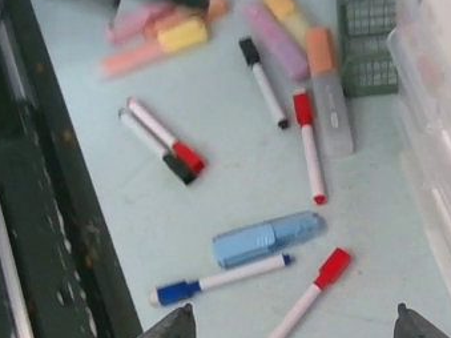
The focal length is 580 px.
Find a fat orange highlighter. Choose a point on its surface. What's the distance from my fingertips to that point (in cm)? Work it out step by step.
Where the fingertips would meet: at (293, 321), depth ≈ 14.9 cm
Fat orange highlighter: at (331, 119), depth ≈ 47.1 cm
Forward = object depth - fingertip depth = 47.1 - 14.9 = 32.2 cm
Right of the fingertips ≈ 2.8 cm
Down from the fingertips ≈ -12.9 cm
Distance = √(forward² + right² + down²) = √(32.2² + 2.8² + (-12.9)²) = 34.8 cm
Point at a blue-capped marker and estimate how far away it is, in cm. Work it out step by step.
Location: (198, 285)
Opposite edges: (150, 300), (292, 258)
Size in the image = √((292 - 150)² + (300 - 258)²) = 148 px
True size ≈ 11.2 cm
Depth = focal length · true size / size in the image = 580 · 11.2 / 148 = 43.9 cm
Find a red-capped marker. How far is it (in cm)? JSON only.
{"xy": [335, 262], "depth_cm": 42.5}
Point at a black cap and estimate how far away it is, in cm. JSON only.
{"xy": [250, 49], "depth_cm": 51.7}
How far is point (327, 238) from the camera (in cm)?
44.5
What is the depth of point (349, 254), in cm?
42.8
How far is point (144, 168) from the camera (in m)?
0.497
